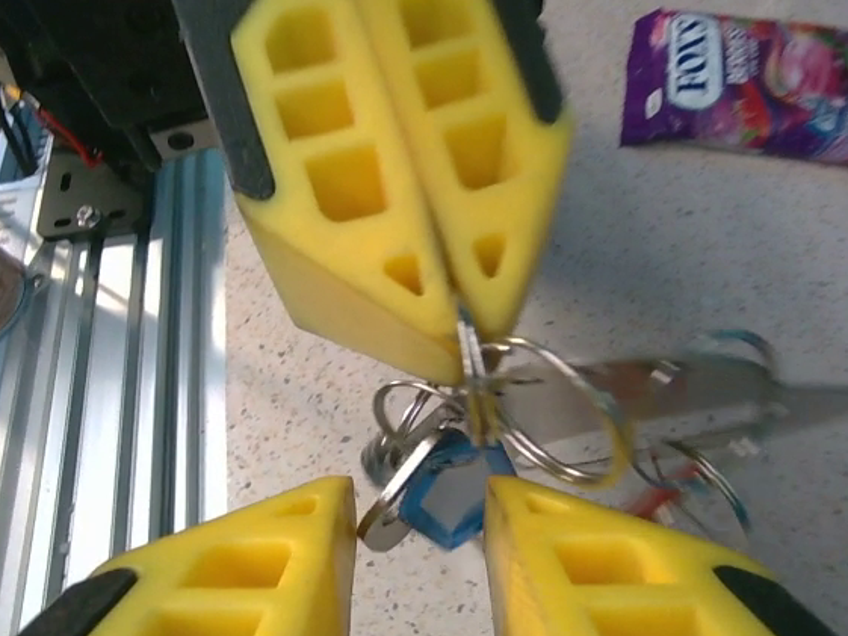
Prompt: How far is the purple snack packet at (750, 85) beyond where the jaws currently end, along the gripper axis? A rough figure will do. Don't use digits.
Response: thirty-four centimetres

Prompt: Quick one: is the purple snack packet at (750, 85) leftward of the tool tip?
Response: no

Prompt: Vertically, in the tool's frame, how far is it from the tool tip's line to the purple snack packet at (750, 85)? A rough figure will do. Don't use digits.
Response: two centimetres up

